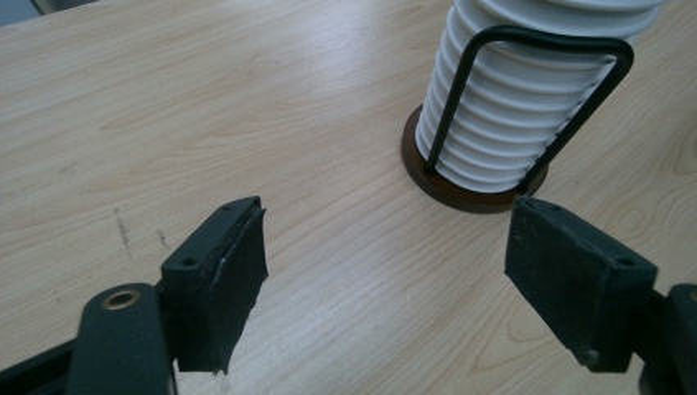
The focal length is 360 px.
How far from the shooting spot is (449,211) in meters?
0.246

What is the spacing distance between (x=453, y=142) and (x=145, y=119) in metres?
0.234

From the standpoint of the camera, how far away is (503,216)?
0.805 ft

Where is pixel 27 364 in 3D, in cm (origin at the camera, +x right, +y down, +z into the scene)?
(-5.2, 2.7, 5.8)

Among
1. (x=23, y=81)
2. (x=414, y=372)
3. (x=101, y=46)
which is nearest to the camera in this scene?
(x=414, y=372)

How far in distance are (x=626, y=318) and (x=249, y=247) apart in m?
0.079

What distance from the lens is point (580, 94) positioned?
6.90 inches

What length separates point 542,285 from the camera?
84 millimetres

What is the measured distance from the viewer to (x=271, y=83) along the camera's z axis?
0.306 metres

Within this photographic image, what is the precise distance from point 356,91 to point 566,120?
16.5cm

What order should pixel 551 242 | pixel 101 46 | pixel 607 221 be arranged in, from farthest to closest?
pixel 101 46, pixel 607 221, pixel 551 242

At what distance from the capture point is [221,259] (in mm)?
73

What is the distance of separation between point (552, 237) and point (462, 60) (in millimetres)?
116

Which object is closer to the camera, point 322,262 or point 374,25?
point 322,262

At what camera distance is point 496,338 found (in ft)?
0.667

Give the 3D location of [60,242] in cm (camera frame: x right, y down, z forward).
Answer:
(-18.2, 2.9, 22.4)

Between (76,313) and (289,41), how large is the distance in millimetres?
271

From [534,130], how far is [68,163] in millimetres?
310

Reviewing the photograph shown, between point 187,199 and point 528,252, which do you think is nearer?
point 528,252

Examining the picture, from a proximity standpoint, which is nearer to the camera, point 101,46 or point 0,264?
point 0,264

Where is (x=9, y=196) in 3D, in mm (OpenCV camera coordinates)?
(-230, -1, 240)

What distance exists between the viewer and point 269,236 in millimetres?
232

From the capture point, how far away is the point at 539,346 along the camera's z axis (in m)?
0.202
